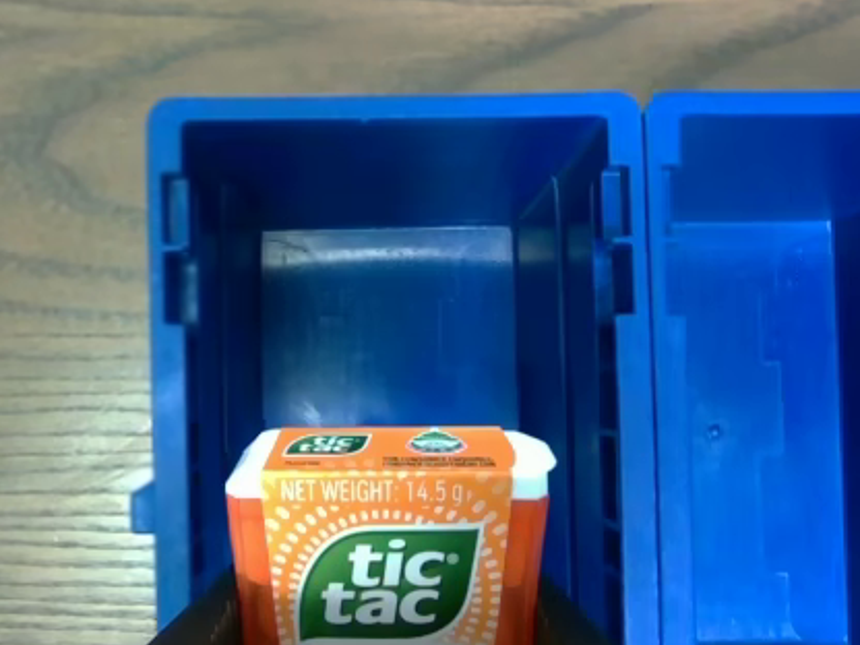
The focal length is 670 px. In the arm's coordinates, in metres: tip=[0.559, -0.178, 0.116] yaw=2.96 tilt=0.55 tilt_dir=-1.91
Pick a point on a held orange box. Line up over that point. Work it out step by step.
Held orange box: at (393, 592)
Where the gripper would land: (375, 611)
Gap right in the picture ≈ 0.001 m
Gap up in the picture ≈ 0.008 m
Picture right, in the arm's axes = (cos(yaw), sin(yaw)) = (cos(2.96), sin(2.96)) = (-0.984, 0.181)
Picture up, in the arm's axes = (-sin(yaw), cos(yaw)) = (-0.181, -0.984)
Move = gap right × picture right + gap up × picture up = 0.001 × (-0.984, 0.181) + 0.008 × (-0.181, -0.984) = (-0.002, -0.008) m
Goal = tip + move = (0.559, -0.178) + (-0.002, -0.008) = (0.557, -0.186) m
Length of the move = √((-0.002)² + (-0.008)²) = 0.008 m
Lined up already (within 0.02 m)? 0.008 < 0.02, so yes
